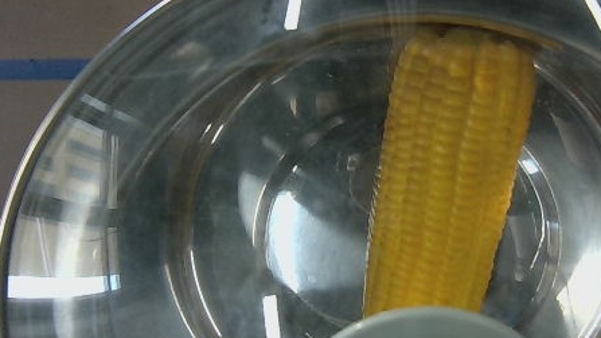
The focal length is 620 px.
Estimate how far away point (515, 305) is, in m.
0.29
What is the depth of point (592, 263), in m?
0.28
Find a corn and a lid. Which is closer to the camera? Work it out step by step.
Corn: pixel (463, 88), depth ≈ 20.2 cm
Lid: pixel (182, 247), depth ≈ 23.7 cm
Comparison: 20.2 < 23.7
Answer: corn
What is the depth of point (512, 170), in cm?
21.8
